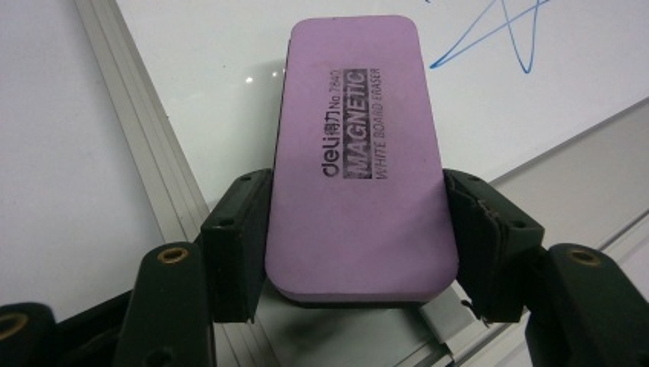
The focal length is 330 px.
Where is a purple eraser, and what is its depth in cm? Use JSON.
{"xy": [362, 245], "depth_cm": 8.9}
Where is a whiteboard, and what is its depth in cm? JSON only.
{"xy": [515, 104], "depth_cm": 18.0}
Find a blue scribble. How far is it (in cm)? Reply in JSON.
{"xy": [452, 54], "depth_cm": 19.2}
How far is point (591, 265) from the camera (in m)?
0.064
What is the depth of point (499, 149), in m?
0.163
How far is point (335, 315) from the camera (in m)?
0.113
